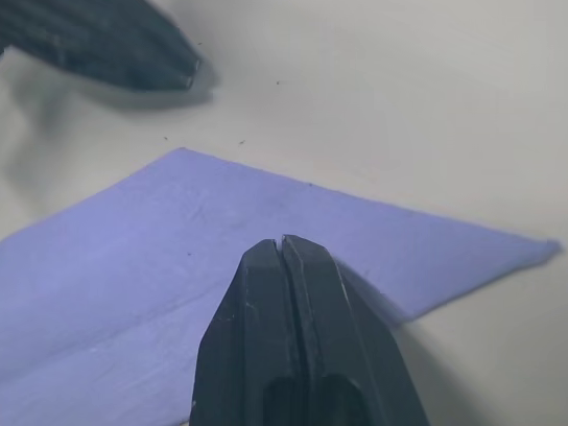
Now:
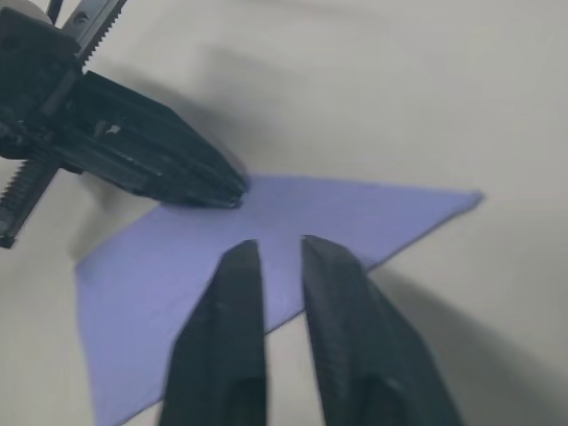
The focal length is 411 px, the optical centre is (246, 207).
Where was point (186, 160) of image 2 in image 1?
moved
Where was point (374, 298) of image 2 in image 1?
on the gripper
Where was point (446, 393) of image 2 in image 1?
on the gripper
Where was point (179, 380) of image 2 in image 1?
on the gripper
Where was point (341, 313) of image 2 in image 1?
on the gripper
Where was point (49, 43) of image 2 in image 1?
out of view
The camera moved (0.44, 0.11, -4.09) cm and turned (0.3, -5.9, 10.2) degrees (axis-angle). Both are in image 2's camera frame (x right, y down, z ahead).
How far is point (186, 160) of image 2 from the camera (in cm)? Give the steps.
Match in image 1: it moved, so can't triangulate
Estimated depth ≈ 14.5 cm
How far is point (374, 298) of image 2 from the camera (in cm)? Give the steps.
Match in image 1: it moves with the camera, so can't triangulate
Estimated depth ≈ 7.1 cm
